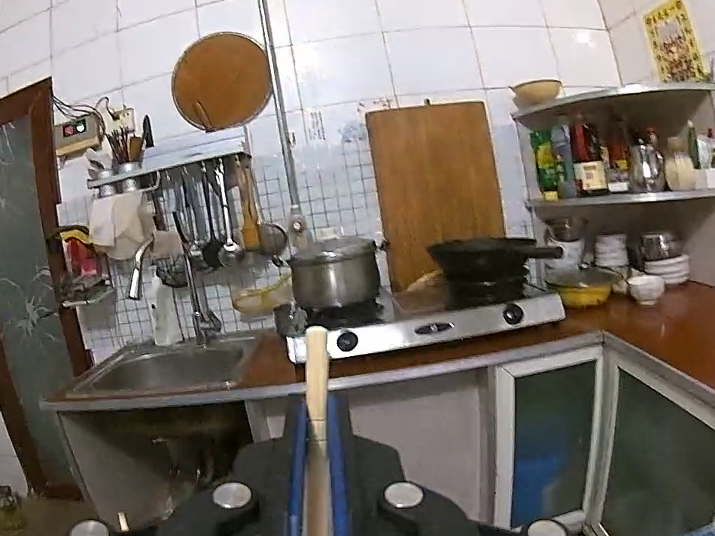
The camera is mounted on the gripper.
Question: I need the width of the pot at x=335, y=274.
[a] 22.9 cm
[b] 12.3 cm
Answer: [a]

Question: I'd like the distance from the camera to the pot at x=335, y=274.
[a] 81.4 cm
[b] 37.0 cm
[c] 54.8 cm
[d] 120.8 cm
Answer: [d]

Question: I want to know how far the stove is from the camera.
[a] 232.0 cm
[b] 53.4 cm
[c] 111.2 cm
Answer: [c]

